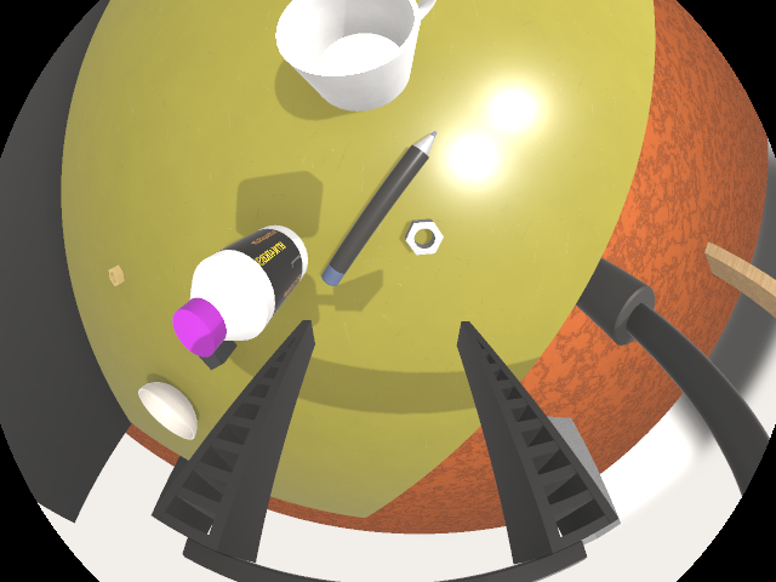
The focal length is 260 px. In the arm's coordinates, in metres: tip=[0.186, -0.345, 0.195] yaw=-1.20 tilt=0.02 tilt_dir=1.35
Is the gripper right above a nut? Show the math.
Nut: at (423, 246)
Going straight down, the gripper lands at: (388, 255)
Error right in the image ≈ 0.028 m
Error up in the image ≈ 0.011 m
Image right, in the arm's axes = (cos(yaw), sin(yaw)) = (cos(-1.20), sin(-1.20)) = (0.362, -0.932)
Image up, in the arm's axes = (-sin(yaw), cos(yaw)) = (0.932, 0.362)
Move = error right × image right + error up × image up = 0.028 × (0.362, -0.932) + 0.011 × (0.932, 0.362) = (0.020, -0.022) m
Goal = tip + move = (0.186, -0.345) + (0.020, -0.022) = (0.206, -0.367) m
Distance to move = √(0.020² + (-0.022)²) = 0.030 m
Lined up (within 0.02 m)? 0.030 ≥ 0.02, so no
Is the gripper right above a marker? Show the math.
Marker: at (377, 209)
Going straight down, the gripper lands at: (388, 255)
Error right in the image ≈ -0.008 m
Error up in the image ≈ 0.042 m
Image right, in the arm's axes = (cos(yaw), sin(yaw)) = (cos(-1.20), sin(-1.20)) = (0.362, -0.932)
Image up, in the arm's axes = (-sin(yaw), cos(yaw)) = (0.932, 0.362)
Move = error right × image right + error up × image up = -0.008 × (0.362, -0.932) + 0.042 × (0.932, 0.362) = (0.036, 0.023) m
Goal = tip + move = (0.186, -0.345) + (0.036, 0.023) = (0.222, -0.322) m
Distance to move = √(0.036² + 0.023²) = 0.043 m
Lined up (within 0.02 m)? 0.043 ≥ 0.02, so no
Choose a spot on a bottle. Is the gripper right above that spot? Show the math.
Bottle: at (240, 289)
Going straight down, the gripper lands at: (388, 255)
Error right in the image ≈ -0.081 m
Error up in the image ≈ 0.012 m (measured parallel to the ground, though from here the point appears below the landing spot)
Image right, in the arm's axes = (cos(yaw), sin(yaw)) = (cos(-1.20), sin(-1.20)) = (0.362, -0.932)
Image up, in the arm's axes = (-sin(yaw), cos(yaw)) = (0.932, 0.362)
Move = error right × image right + error up × image up = -0.081 × (0.362, -0.932) + 0.012 × (0.932, 0.362) = (-0.018, 0.080) m
Goal = tip + move = (0.186, -0.345) + (-0.018, 0.080) = (0.168, -0.265) m
Distance to move = √((-0.018)² + 0.080²) = 0.082 m
Lined up (within 0.02 m)? 0.082 ≥ 0.02, so no
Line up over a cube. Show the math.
Cube: at (220, 354)
Going straight down, the gripper lands at: (388, 255)
Error right in the image ≈ -0.183 m
Error up in the image ≈ -0.098 m
Image right, in the arm's axes = (cos(yaw), sin(yaw)) = (cos(-1.20), sin(-1.20)) = (0.362, -0.932)
Image up, in the arm's axes = (-sin(yaw), cos(yaw)) = (0.932, 0.362)
Move = error right × image right + error up × image up = -0.183 × (0.362, -0.932) + (-0.098) × (0.932, 0.362) = (-0.158, 0.135) m
Goal = tip + move = (0.186, -0.345) + (-0.158, 0.135) = (0.028, -0.210) m
Distance to move = √((-0.158)² + 0.135²) = 0.208 m
Lined up before moving (within 0.02 m)? 0.208 ≥ 0.02, so no
